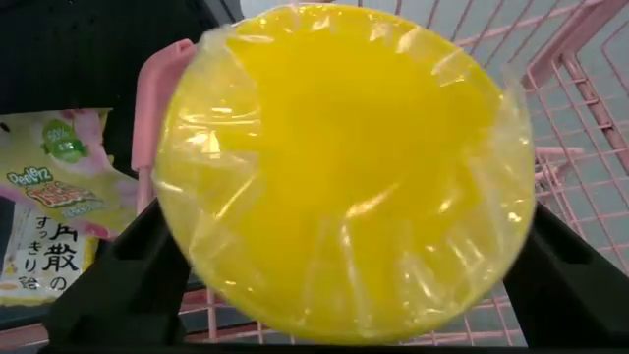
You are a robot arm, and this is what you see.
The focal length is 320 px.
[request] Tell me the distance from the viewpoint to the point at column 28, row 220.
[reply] 16.4 inches
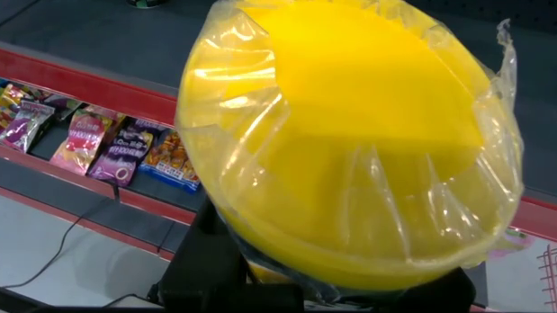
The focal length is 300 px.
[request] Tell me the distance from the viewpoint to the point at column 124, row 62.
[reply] 14.1 inches
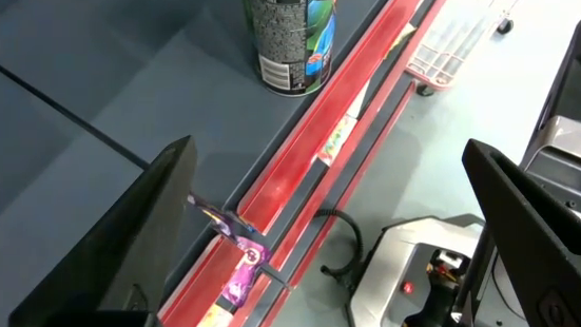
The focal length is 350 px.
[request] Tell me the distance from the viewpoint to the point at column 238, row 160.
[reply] 10.6 inches
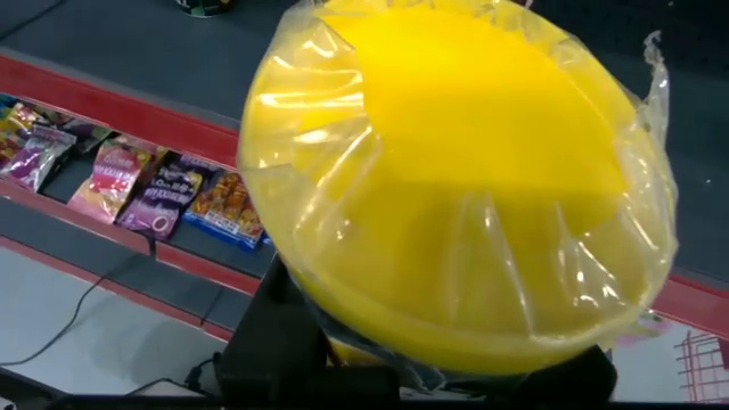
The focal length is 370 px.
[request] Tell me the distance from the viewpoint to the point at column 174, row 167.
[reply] 31.6 inches
